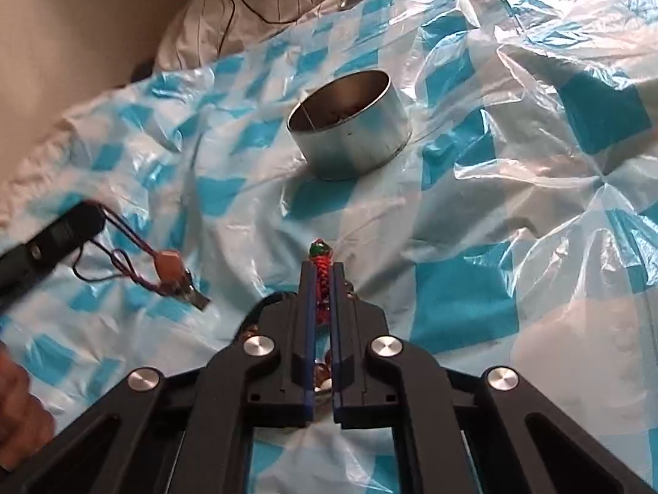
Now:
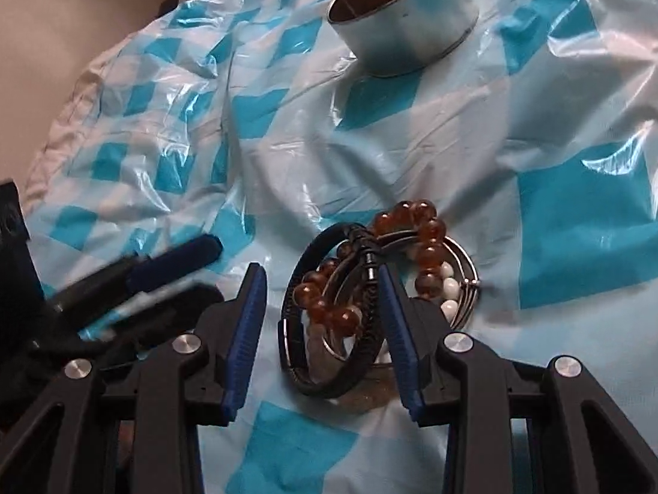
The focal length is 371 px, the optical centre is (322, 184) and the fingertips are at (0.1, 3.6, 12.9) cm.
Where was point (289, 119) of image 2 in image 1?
[245, 204]
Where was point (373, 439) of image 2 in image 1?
[296, 450]
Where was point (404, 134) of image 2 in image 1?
[336, 229]
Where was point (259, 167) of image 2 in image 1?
[216, 241]
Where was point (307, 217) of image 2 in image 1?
[253, 286]
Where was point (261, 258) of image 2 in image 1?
[212, 315]
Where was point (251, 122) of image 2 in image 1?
[213, 203]
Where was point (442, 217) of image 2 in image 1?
[357, 293]
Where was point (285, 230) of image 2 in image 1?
[234, 295]
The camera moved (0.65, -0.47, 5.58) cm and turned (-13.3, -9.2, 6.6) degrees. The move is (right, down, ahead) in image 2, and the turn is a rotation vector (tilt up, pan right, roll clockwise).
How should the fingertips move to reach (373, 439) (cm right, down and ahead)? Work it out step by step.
Same point in image 1: (296, 450)
Lens distortion: too large to triangulate
Depth ~ 11.4 cm
Right of the camera ~ 1.9 cm
Down from the camera ~ 9.5 cm
Offset = (right, down, depth) - fingertips = (1.9, 9.5, 11.4) - (0.1, 3.6, 12.9) = (1.8, 5.9, -1.5) cm
Would the fingertips close on that exact spot? no
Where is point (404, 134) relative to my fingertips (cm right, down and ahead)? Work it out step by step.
Same point in image 1: (336, 229)
Lens distortion: small
With the camera's turn undone = (336, 229) rotated by (13.3, 9.2, -6.6) degrees = (397, 137)
Parallax in x = 397 - 404 = -7 px, too small to triangulate
Depth ~ 19.1 cm
Right of the camera = (x - centre x) * depth / focal length = (404 - 322) * 19.1 / 371 = 4.2 cm
Down from the camera = (y - centre y) * depth / focal length = (134 - 184) * 19.1 / 371 = -2.6 cm
Offset = (right, down, depth) - fingertips = (4.2, -2.6, 19.1) - (0.1, 3.6, 12.9) = (4.1, -6.2, 6.2) cm
Would the fingertips close on that exact spot? no
